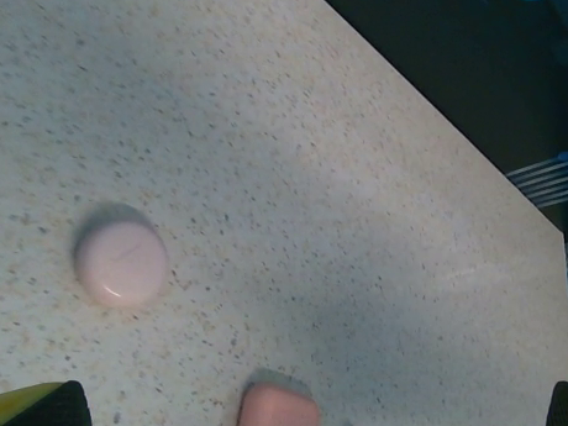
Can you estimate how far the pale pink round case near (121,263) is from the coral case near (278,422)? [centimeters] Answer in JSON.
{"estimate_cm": 13.8}
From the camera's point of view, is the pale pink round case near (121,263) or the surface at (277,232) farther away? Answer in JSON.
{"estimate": "surface at (277,232)"}
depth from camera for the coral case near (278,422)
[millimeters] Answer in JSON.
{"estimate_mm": 296}
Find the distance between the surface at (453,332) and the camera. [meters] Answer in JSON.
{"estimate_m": 0.497}
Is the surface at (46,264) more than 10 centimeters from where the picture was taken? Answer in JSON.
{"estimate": true}
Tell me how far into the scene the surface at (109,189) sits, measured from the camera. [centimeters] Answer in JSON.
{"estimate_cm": 28.4}
